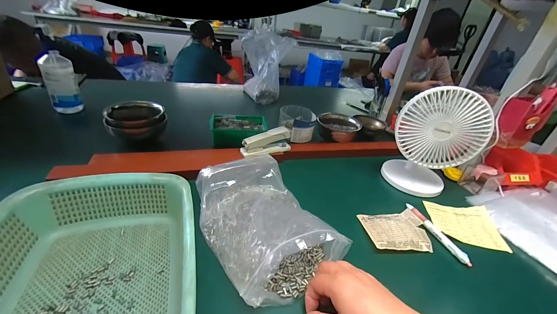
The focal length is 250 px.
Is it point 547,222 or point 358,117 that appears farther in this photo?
point 358,117

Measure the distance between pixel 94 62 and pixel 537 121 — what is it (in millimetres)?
1721

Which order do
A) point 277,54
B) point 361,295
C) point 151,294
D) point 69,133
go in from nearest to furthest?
point 361,295 → point 151,294 → point 69,133 → point 277,54

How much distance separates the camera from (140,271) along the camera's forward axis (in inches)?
12.76

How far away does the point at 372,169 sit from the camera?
0.62 meters

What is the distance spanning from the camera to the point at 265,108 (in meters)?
0.95

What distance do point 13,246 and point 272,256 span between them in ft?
1.01

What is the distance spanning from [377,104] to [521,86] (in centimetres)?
41.2

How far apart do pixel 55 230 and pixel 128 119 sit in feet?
0.88

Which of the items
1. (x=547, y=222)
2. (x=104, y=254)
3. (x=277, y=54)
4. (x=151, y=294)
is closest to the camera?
(x=151, y=294)

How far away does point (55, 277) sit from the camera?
1.006ft

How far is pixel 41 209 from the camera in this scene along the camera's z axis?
0.33 meters

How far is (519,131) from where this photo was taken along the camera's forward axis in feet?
1.64

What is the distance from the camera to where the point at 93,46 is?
87.50 inches

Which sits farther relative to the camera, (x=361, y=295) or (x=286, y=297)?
(x=286, y=297)

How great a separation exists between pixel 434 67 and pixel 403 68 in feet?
3.08

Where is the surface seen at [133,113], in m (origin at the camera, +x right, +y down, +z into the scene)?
(-0.315, -0.094, 0.535)

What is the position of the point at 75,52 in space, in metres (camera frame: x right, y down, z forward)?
(-0.952, -0.490, 1.155)

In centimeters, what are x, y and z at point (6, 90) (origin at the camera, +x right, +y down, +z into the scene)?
(-74.3, -18.2, 67.2)

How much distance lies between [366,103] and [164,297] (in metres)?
1.03

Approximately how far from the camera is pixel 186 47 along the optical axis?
1980mm

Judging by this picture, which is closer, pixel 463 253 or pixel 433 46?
pixel 463 253

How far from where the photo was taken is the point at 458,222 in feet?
1.59
